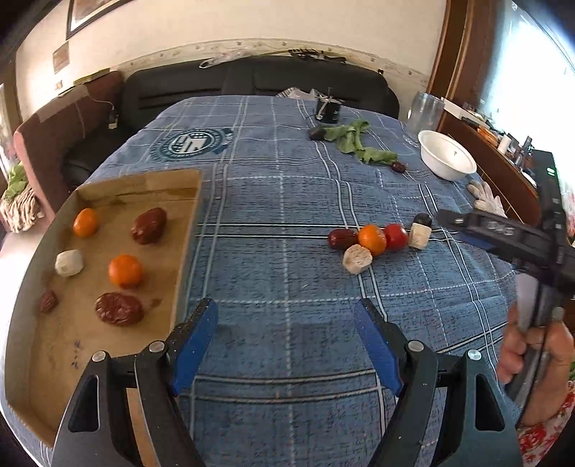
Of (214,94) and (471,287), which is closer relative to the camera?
(471,287)

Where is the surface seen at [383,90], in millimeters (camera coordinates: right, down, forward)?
(582, -911, 1009)

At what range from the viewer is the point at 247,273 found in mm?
194

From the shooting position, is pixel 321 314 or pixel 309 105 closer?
pixel 321 314

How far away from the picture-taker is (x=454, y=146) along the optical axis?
373 mm

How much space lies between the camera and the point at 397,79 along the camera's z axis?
1.08 meters

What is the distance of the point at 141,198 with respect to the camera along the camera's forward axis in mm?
229

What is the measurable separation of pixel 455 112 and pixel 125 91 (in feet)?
6.47

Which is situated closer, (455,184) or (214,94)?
(455,184)

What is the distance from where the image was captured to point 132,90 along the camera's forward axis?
954 millimetres

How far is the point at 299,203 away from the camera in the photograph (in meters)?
0.26

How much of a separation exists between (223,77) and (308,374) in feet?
4.60

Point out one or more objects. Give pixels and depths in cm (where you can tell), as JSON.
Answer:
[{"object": "dark round fruit", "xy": [422, 219], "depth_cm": 24.8}, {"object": "shallow cardboard tray", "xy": [187, 229]}, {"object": "red date", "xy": [341, 238], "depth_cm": 21.2}, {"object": "table", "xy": [288, 201], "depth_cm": 26.0}, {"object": "red tomato", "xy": [396, 236], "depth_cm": 21.6}, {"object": "white chunk", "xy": [69, 262]}]

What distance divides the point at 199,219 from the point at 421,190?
1.065ft

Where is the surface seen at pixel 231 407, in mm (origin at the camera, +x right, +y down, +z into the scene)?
(-39, 116, 120)

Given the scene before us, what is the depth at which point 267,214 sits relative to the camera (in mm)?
245

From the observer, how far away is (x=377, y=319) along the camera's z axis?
91mm

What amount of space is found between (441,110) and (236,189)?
534 mm
